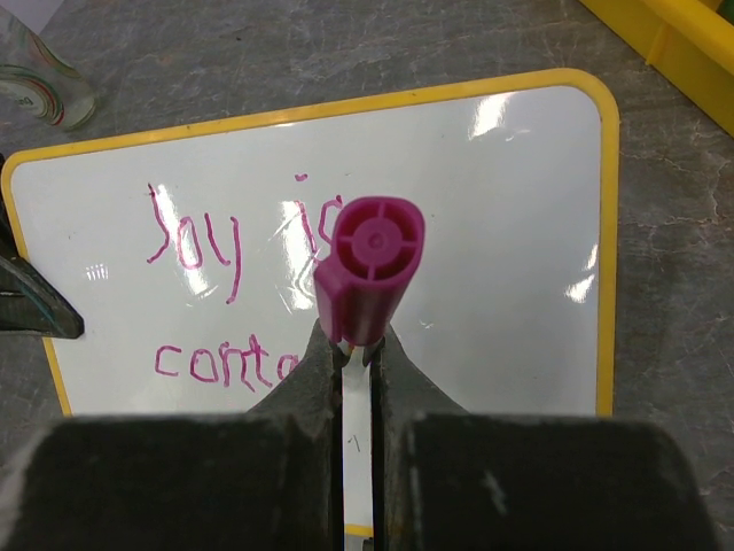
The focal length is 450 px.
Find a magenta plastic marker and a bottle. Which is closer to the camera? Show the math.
Magenta plastic marker: pixel (368, 270), depth ≈ 6.5 cm
Bottle: pixel (44, 85), depth ≈ 43.9 cm
Comparison: 6.5 < 43.9
Closer: magenta plastic marker
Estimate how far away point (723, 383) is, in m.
0.23
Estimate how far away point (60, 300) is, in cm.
24.7
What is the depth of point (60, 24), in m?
0.59
